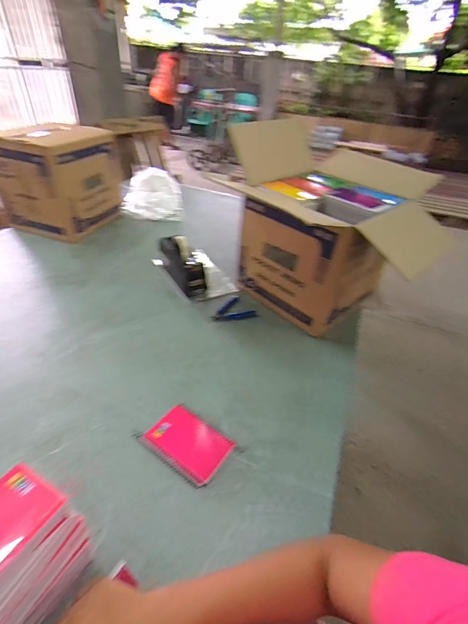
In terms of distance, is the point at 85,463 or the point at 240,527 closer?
the point at 240,527

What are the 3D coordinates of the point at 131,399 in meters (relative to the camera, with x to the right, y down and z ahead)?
(-0.197, 0.168, 0.595)

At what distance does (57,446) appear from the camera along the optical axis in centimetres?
51.9

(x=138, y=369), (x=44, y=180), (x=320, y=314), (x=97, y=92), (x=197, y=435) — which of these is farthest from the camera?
(x=97, y=92)

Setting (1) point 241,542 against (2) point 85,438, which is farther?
(2) point 85,438

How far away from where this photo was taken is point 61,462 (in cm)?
50.1

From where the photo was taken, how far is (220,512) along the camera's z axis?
0.46 meters

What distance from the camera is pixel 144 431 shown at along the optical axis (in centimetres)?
55.2

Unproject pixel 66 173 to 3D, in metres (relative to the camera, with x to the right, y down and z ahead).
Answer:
(-0.518, -0.428, 0.962)

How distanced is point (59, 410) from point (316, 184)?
0.76 meters

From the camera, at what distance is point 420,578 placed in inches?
10.72

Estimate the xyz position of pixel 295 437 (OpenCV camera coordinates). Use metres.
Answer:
(0.113, 0.231, 0.572)

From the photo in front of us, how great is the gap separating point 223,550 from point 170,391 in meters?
0.27

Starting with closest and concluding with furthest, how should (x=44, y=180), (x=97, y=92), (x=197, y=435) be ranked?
1. (x=197, y=435)
2. (x=44, y=180)
3. (x=97, y=92)

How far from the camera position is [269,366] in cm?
68.7

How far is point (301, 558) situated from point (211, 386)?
1.082ft

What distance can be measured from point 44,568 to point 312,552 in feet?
0.94

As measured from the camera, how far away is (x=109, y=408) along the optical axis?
22.77 inches

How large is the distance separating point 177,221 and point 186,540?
43.15 inches

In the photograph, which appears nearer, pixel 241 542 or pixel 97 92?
pixel 241 542

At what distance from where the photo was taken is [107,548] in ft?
1.38

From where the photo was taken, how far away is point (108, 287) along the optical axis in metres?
0.86

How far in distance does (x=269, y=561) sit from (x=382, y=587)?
0.12m
